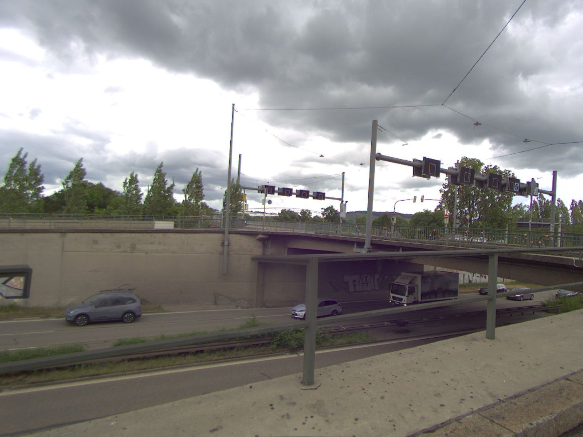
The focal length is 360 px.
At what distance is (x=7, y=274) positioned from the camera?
2708 centimetres

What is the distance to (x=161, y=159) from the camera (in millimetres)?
49726

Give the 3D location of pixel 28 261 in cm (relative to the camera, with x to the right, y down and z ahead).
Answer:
(-1971, 314, 2769)

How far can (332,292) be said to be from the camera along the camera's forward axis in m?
40.5

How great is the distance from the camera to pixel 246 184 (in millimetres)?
54319

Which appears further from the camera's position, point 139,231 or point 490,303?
point 490,303

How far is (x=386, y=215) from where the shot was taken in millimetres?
67536

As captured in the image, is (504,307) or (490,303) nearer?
(504,307)

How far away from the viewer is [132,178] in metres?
41.7

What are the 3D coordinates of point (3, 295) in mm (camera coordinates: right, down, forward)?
(-21070, 5415, 26982)

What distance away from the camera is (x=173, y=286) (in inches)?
1284

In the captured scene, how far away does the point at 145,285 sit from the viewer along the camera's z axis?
3113 cm

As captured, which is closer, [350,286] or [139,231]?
[139,231]

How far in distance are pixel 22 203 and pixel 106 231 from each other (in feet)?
44.9

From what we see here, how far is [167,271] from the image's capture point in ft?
106

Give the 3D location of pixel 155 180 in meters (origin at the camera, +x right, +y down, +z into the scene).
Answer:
(-17.88, -4.75, 48.03)

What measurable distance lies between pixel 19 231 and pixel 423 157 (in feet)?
100

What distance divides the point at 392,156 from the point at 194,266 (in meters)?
20.0

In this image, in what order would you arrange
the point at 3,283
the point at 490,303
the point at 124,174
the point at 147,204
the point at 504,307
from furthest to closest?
1. the point at 147,204
2. the point at 124,174
3. the point at 490,303
4. the point at 504,307
5. the point at 3,283

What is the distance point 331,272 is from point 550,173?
25.1m

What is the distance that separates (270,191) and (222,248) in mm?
23799

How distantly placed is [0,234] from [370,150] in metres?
27.2

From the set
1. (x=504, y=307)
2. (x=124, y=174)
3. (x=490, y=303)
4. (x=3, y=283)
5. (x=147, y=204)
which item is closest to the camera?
(x=3, y=283)
